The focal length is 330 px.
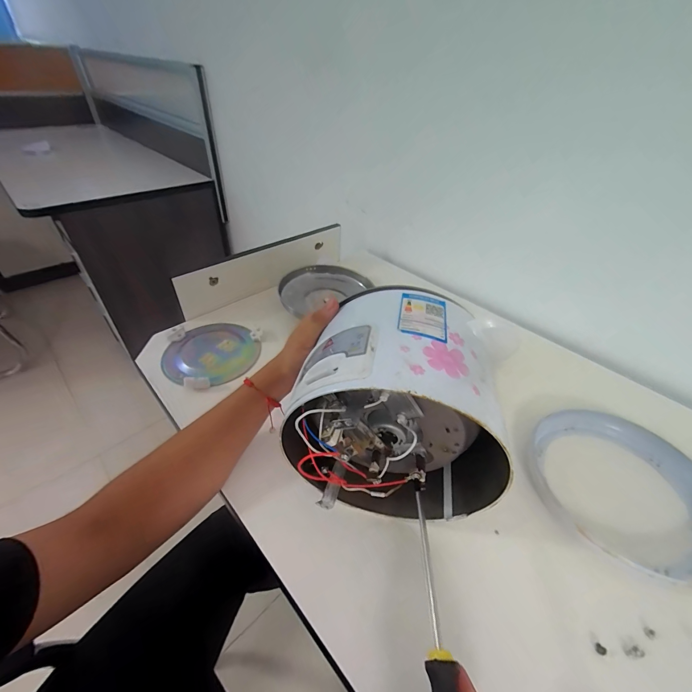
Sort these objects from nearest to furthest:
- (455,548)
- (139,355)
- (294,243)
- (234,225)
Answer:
(455,548), (139,355), (294,243), (234,225)

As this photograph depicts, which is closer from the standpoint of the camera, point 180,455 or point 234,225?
point 180,455

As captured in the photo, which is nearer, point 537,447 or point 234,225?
point 537,447

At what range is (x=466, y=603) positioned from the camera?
12.84 inches

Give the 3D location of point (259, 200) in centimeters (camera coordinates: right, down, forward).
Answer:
(-34.5, -57.9, 131.2)

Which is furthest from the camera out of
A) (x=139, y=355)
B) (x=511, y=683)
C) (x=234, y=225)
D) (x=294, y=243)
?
(x=234, y=225)

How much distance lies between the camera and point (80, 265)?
111.6 centimetres

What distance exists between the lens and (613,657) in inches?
11.36

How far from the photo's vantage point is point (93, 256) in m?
1.117

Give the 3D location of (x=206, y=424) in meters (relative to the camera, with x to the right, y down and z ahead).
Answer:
(-0.160, 0.090, 0.378)

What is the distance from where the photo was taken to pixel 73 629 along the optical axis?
42.8 cm

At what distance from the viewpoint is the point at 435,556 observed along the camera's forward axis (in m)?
0.353

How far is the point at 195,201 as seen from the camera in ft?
3.945

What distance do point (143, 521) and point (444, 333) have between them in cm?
34.4

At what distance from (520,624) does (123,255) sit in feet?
4.552

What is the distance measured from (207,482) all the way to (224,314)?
378 millimetres

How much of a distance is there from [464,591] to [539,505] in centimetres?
13.0

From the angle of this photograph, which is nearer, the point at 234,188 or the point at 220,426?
the point at 220,426

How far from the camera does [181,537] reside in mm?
550

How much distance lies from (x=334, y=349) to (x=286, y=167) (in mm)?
1186

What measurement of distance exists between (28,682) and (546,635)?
22.49 inches

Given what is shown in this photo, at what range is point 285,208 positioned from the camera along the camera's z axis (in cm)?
134.8

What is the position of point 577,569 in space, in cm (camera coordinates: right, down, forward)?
(23.8, 22.9, 33.8)
